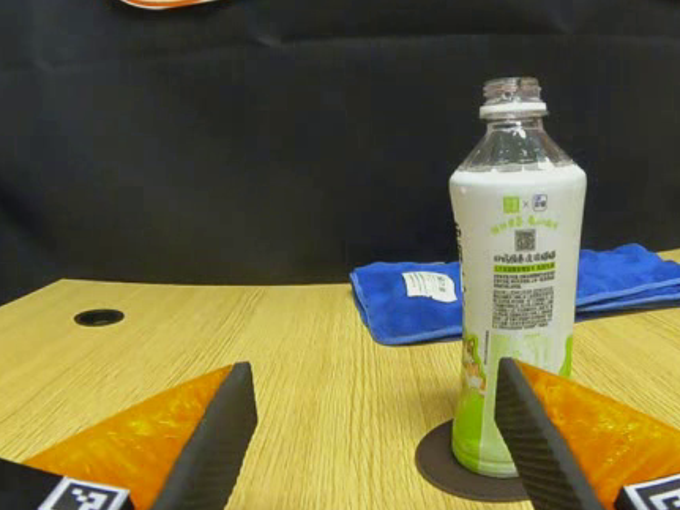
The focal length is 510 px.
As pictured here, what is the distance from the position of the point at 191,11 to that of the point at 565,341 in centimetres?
58.7

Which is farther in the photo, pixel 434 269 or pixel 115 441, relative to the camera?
pixel 434 269

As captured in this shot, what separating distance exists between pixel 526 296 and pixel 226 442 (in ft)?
0.465

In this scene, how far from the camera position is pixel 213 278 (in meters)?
0.677

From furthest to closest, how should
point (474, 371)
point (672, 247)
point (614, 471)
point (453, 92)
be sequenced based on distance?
point (672, 247) → point (453, 92) → point (474, 371) → point (614, 471)

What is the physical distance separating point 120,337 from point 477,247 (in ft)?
1.328

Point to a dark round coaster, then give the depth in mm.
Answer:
(450, 468), 268 mm

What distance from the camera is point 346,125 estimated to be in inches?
22.93

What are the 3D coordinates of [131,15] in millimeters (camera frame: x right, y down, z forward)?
(-284, -343, 556)

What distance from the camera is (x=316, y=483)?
0.265 meters

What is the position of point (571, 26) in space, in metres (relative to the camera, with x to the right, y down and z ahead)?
(0.283, -0.304, 0.505)

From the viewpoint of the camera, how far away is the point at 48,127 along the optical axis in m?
0.615

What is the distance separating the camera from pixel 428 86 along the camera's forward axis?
554 mm

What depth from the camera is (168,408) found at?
0.415ft

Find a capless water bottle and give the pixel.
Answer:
[516,275]

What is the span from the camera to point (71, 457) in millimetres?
97

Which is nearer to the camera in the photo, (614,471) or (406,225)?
(614,471)

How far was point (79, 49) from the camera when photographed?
0.577 metres

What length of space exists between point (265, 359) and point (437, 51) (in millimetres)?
426
